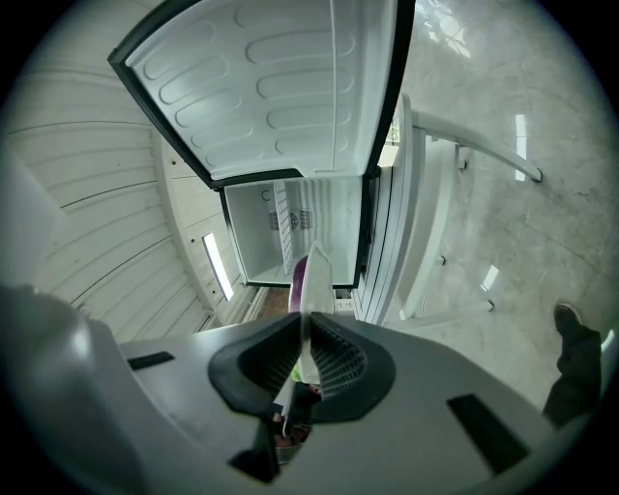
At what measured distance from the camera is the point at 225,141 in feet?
0.816

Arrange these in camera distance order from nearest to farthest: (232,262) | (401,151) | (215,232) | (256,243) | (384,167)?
(401,151) → (384,167) → (256,243) → (215,232) → (232,262)

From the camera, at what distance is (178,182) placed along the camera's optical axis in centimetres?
156.6

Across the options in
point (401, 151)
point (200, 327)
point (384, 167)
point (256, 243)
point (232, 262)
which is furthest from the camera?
point (232, 262)

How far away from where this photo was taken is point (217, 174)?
32.6cm

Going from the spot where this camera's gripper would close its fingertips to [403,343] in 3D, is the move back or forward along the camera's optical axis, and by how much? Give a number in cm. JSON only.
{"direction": "back", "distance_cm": 4.7}

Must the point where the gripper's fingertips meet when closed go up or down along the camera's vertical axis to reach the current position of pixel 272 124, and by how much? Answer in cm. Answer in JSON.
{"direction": "up", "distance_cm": 27.9}

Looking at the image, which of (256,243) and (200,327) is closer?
(256,243)

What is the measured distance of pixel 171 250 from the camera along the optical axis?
155.2 centimetres

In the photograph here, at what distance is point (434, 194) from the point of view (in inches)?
14.56

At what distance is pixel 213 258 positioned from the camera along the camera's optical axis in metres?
1.971

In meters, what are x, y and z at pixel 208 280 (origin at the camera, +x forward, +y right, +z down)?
(2.229, -1.740, 0.638)

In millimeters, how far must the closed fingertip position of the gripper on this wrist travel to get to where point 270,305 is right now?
3919

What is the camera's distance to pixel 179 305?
159.9 centimetres

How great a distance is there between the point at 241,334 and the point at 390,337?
0.271ft

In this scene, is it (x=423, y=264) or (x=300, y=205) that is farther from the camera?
(x=300, y=205)

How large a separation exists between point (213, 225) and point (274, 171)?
2677 mm

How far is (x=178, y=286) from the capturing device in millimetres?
1627

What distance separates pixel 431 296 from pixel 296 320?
4.797ft

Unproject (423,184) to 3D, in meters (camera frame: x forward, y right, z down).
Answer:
(0.262, 0.256, -0.134)

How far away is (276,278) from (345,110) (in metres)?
0.563

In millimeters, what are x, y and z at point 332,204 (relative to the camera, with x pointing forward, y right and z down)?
(615, 104, -173)

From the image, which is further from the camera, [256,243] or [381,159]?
[256,243]

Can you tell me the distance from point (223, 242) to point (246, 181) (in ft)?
9.357

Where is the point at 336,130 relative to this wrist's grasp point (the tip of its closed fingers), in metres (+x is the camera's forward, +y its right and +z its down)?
(0.119, 0.058, -0.262)

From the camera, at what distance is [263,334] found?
0.237ft

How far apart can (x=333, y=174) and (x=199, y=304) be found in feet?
9.113
